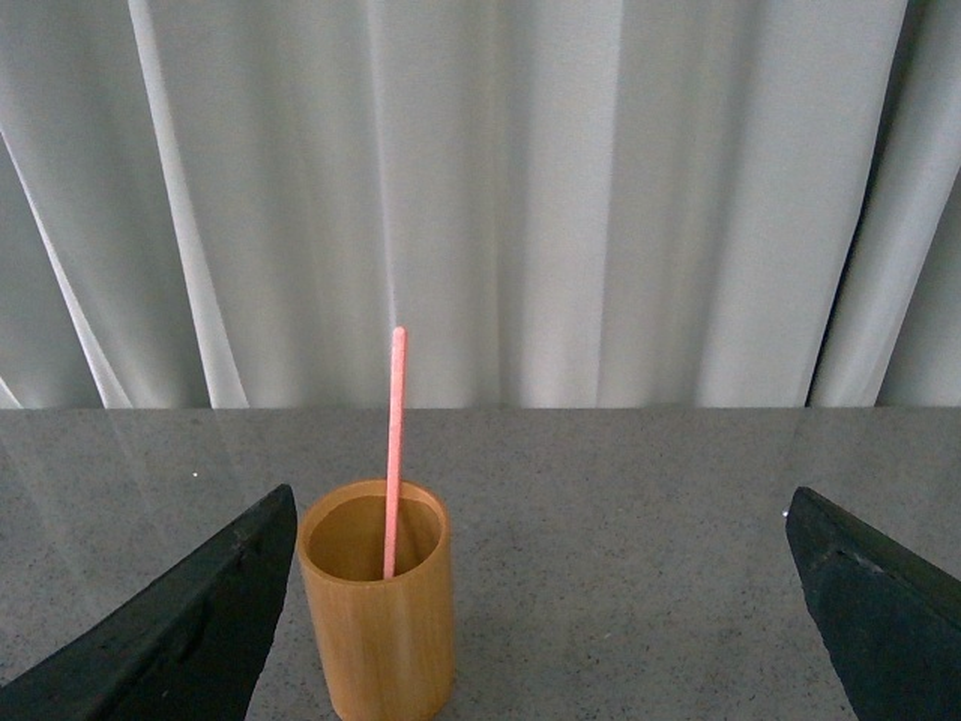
The straight-line distance between the gripper tips and the cup is 236 millimetres.
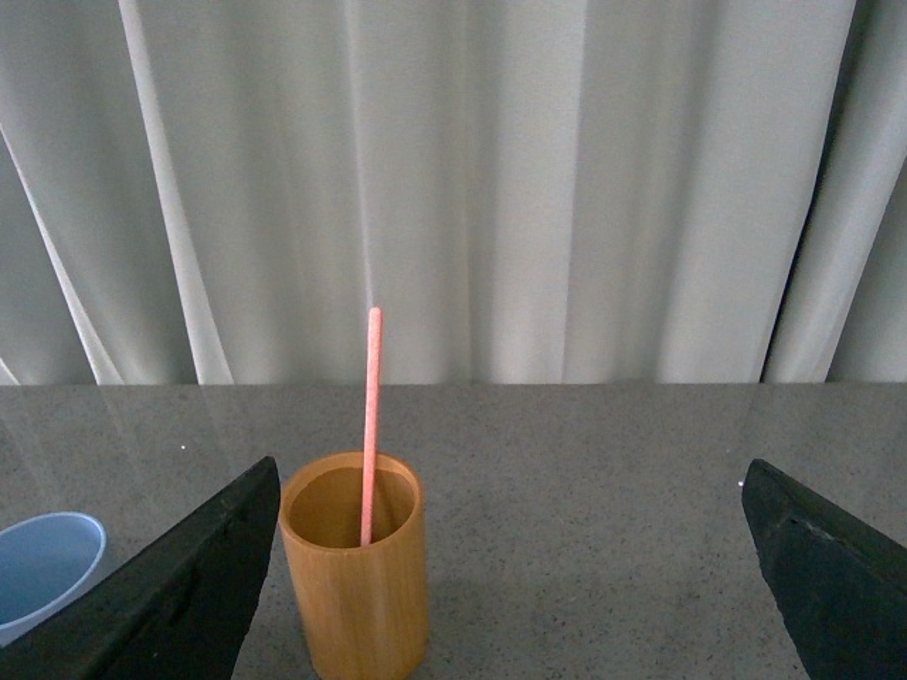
The straight-line distance between the gripper tips and the cup seen at 360,595 is 235 millimetres.
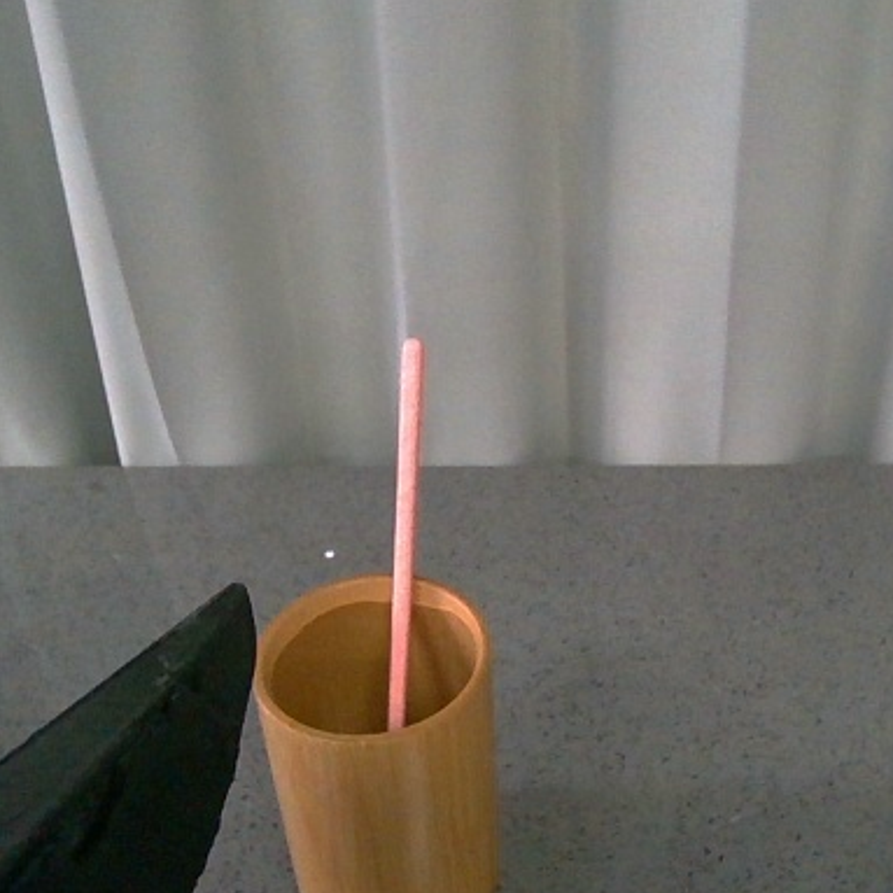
The straight-line distance between the gripper tips and the cup is 235 millimetres.
